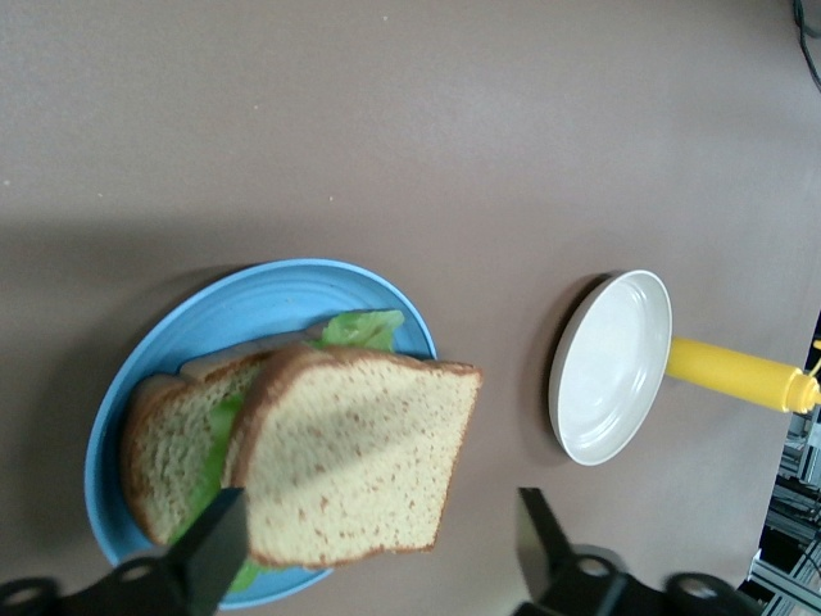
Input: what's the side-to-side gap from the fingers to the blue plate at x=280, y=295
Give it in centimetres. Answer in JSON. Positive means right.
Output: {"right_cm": -6.1}
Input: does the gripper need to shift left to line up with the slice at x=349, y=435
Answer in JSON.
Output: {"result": true}
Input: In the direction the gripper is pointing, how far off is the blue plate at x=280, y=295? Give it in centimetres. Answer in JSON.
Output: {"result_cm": 10.4}
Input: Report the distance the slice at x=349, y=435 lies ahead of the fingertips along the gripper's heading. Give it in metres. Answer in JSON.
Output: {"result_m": 0.085}
